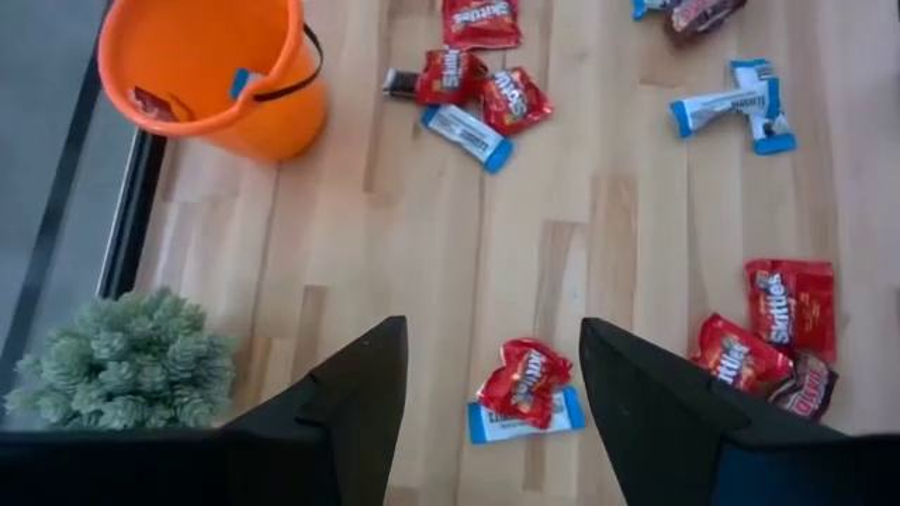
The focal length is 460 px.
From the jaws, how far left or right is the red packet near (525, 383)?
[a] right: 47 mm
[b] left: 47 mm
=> a
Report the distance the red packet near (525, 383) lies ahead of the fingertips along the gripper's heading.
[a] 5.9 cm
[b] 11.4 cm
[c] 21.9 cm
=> c
